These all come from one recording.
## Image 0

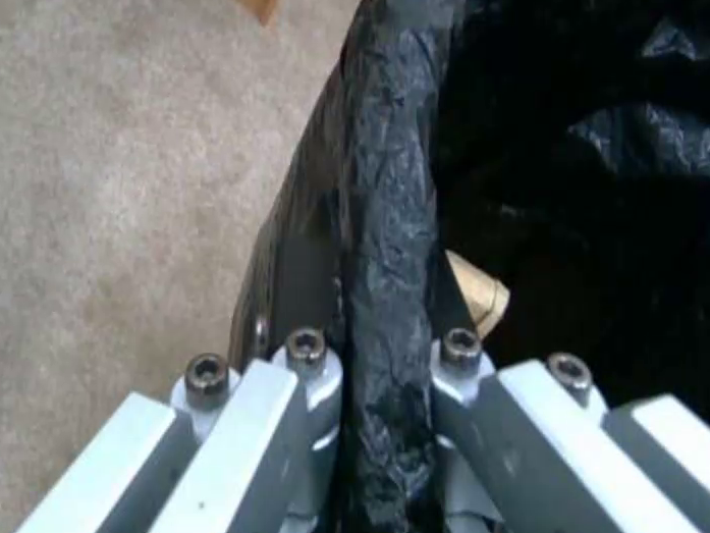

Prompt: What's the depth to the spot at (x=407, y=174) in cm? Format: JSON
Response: {"estimate_cm": 9.6}

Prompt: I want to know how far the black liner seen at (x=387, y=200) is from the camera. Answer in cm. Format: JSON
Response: {"estimate_cm": 9.4}

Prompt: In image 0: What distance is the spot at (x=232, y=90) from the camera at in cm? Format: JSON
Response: {"estimate_cm": 69.8}

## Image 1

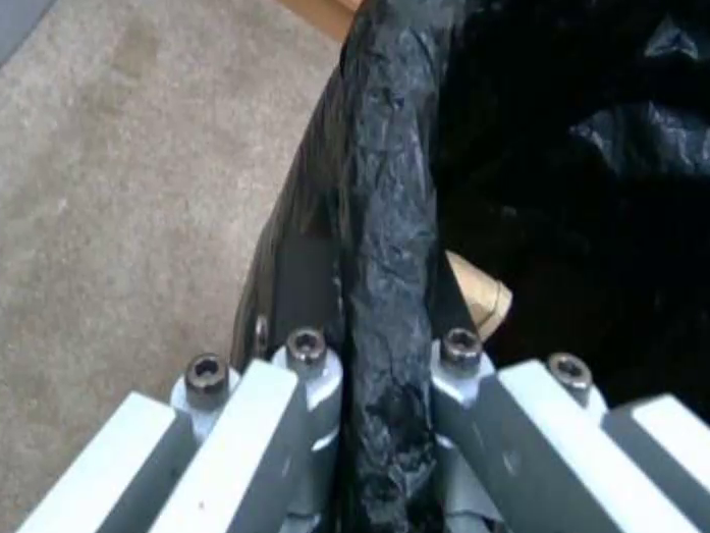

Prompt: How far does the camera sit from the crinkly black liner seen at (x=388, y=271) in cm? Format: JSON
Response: {"estimate_cm": 9.8}

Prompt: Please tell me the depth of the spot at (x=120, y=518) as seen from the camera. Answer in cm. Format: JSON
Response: {"estimate_cm": 6.6}

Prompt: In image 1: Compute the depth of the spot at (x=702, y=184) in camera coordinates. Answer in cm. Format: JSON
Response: {"estimate_cm": 22.0}

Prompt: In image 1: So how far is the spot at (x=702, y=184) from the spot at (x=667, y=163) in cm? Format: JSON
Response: {"estimate_cm": 1.5}

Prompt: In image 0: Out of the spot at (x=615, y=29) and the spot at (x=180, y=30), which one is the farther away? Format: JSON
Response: {"estimate": "spot at (x=180, y=30)"}

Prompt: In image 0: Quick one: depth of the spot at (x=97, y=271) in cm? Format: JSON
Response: {"estimate_cm": 47.1}

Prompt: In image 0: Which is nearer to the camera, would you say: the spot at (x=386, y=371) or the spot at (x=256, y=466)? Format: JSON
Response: {"estimate": "spot at (x=256, y=466)"}

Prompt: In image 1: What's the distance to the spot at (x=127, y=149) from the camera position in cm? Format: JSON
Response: {"estimate_cm": 52.5}

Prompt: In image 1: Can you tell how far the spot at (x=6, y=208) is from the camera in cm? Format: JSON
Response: {"estimate_cm": 42.8}

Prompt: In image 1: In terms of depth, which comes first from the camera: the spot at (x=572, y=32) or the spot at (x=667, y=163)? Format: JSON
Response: {"estimate": "spot at (x=572, y=32)"}

